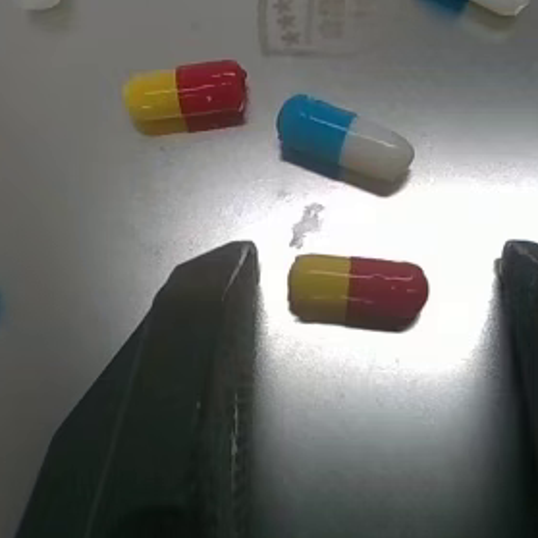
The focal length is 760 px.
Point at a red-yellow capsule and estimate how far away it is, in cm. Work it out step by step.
Location: (357, 286)
Opposite edges: (288, 286), (427, 299)
Size in pixels = √((427 - 288)² + (299 - 286)²) = 140 px
Actual size ≈ 1.8 cm
Depth = focal length · actual size / size in pixels = 760 · 1.8 / 140 = 9.8 cm
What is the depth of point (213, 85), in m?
0.11
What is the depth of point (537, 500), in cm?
9.2
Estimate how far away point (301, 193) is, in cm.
10.9
